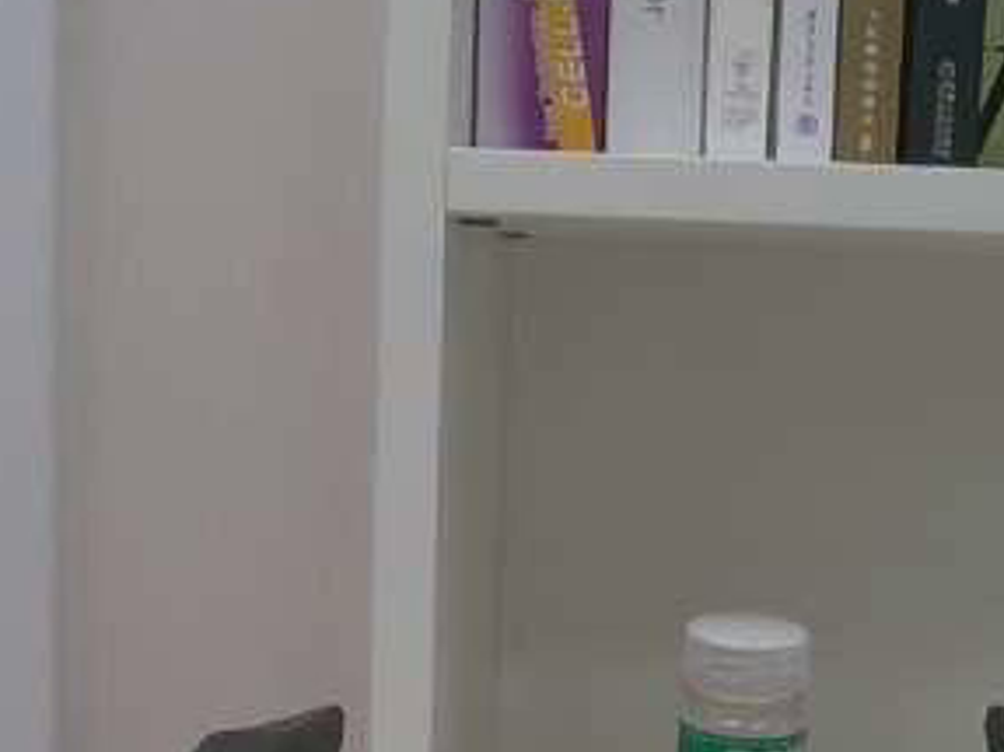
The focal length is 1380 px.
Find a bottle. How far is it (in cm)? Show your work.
Pixel: (743, 687)
Opposite edges: (681, 729), (805, 749)
Span in pixels = √((805 - 681)² + (749 - 729)²) = 126 px
True span ≈ 3.9 cm
Distance = focal length · true span / span in pixels = 1380 · 3.9 / 126 = 42.7 cm
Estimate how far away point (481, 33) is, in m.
0.439
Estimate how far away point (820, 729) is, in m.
0.645
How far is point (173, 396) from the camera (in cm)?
64.3
